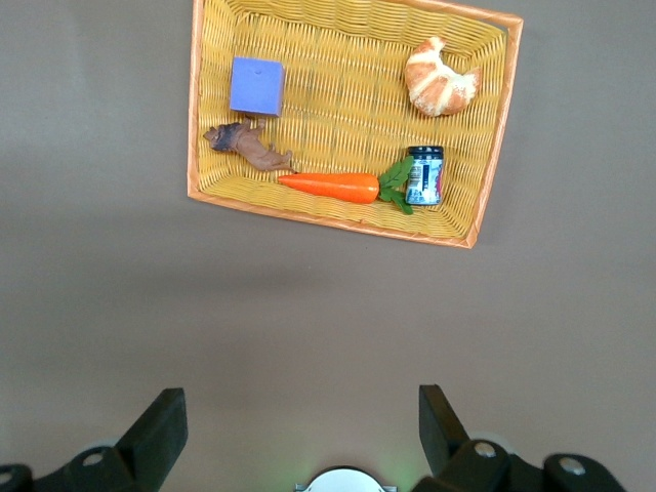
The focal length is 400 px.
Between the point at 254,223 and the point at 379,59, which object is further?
the point at 254,223

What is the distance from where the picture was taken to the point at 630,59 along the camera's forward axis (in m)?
0.519

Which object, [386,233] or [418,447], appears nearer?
[386,233]

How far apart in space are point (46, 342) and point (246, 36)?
585mm

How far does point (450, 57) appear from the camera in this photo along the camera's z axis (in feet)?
1.731

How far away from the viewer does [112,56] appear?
1.791 feet

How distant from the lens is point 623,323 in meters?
0.609

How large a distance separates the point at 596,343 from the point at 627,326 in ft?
0.174

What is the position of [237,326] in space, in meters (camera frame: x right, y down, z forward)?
(-0.149, 0.126, 0.635)

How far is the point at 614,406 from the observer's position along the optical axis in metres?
0.644

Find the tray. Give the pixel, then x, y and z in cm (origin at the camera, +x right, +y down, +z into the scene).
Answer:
[493, 132], at (20.4, -14.4, 49.4)

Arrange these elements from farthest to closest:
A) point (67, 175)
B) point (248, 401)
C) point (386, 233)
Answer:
point (248, 401) → point (67, 175) → point (386, 233)

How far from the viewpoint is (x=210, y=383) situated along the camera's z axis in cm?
66.2

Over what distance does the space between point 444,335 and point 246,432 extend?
14.80 inches

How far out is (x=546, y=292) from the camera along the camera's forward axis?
602mm

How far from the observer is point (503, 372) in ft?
2.091

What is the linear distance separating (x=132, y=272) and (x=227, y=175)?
8.79 inches

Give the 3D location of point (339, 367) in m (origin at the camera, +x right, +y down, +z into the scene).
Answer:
(0.015, 0.195, 0.646)
